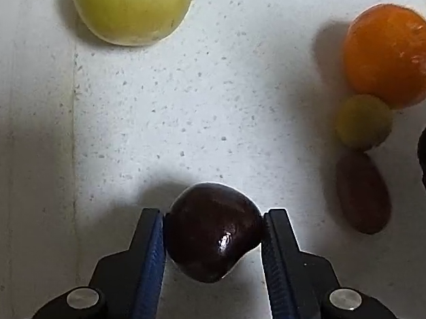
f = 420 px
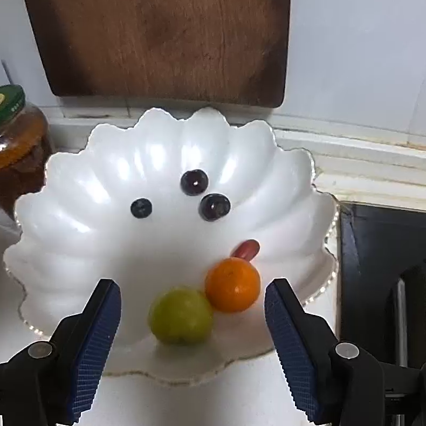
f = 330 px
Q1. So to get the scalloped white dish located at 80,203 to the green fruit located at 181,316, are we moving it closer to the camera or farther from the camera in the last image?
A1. closer

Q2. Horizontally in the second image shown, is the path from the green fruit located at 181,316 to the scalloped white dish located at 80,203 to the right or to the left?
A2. left

